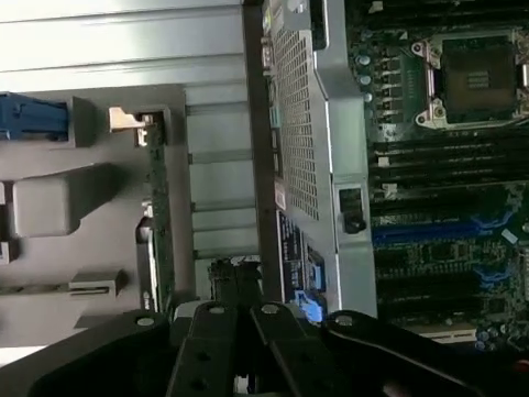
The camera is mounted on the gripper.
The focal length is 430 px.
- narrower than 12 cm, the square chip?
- Yes.
